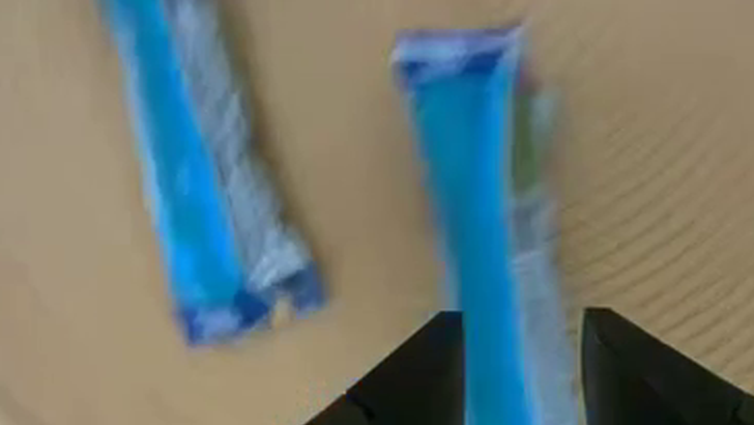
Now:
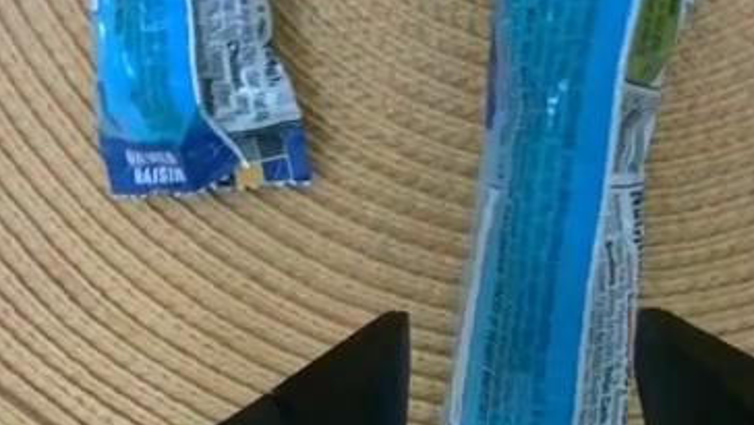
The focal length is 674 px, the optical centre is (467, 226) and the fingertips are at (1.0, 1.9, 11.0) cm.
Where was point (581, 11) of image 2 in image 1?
[471, 158]
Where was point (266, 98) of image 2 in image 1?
[284, 256]
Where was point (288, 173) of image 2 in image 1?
[310, 301]
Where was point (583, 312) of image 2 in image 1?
[525, 354]
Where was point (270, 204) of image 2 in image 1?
[299, 328]
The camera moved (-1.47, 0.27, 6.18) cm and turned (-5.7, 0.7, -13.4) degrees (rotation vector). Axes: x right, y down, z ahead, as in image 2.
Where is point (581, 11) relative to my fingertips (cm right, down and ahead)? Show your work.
Match in image 1: (471, 158)
Lens distortion: small
With the camera's turn undone = (471, 158) rotated by (5.7, -0.7, 13.4) degrees = (487, 92)
Parallax in x = 487 − 581 = -94 px
Pixels from centre = 487 − 467 = 20 px
Depth = (focal length × move right − pixels from centre × move ahead) ÷ parallax = (674 × (-1.47) − 20 × 6.18) ÷ (-94) = (-990.78 − 123.6) ÷ (-94) = -1114.38 ÷ (-94) = 11.9 cm
Right of the camera = (x − centre x) × depth ÷ focal length = (581 − 467) × 11.9 ÷ 674 = 2.0 cm
Down from the camera = (y − centre y) × depth ÷ focal length = (11 − 226) × 11.9 ÷ 674 = -3.8 cm
Offset = (right, down, depth) − fingertips = (2.0, -3.8, 11.9) − (1.0, 1.9, 11.0) = (1.0, -5.7, 0.9) cm
Between the fingers? no
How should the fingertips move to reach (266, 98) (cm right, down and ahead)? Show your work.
Match in image 1: (284, 256)
Lens distortion: small
With the camera's turn undone = (284, 256) rotated by (5.7, -0.7, 13.4) degrees = (280, 145)
Parallax in y = 145 − 98 = 47 px
Pixels from centre = 145 − 226 = -81 px
Depth = (focal length × move down − pixels from centre × move ahead) ÷ parallax = (674 × 0.27 − (-81) × 6.18) ÷ 47 = (181.98 − (-500.58)) ÷ 47 = 682.56 ÷ 47 = 14.5 cm
Right of the camera = (x − centre x) × depth ÷ focal length = (266 − 467) × 14.5 ÷ 674 = -4.3 cm
Down from the camera = (y − centre y) × depth ÷ focal length = (98 − 226) × 14.5 ÷ 674 = -2.8 cm
Offset = (right, down, depth) − fingertips = (-4.3, -2.8, 14.5) − (1.0, 1.9, 11.0) = (-5.3, -4.7, 3.5) cm
Between the fingers? no
